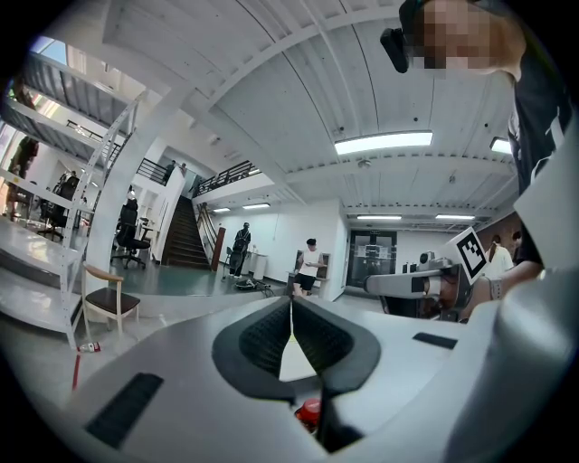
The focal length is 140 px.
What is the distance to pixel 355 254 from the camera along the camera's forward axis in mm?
5143

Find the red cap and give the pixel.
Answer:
[309,411]

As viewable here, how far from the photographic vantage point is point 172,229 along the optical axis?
8.308ft

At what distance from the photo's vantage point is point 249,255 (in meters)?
4.187

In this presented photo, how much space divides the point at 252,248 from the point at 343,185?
128.65 inches

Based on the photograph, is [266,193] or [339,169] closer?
[339,169]

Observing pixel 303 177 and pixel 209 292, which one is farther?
pixel 303 177

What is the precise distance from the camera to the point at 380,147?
1.308 m

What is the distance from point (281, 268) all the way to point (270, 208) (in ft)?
6.475

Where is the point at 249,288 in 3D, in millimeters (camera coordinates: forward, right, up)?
(2421, -761, -1111)

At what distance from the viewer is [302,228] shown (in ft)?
12.318

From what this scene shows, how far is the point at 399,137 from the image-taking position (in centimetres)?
109.2

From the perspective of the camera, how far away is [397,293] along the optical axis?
0.132m

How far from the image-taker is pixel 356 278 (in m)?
4.916

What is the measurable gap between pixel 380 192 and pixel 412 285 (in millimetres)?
3525

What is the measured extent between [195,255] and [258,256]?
5.769 ft

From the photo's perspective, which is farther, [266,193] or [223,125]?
[266,193]

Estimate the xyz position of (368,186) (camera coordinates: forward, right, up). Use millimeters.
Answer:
(2764, 1793, 995)
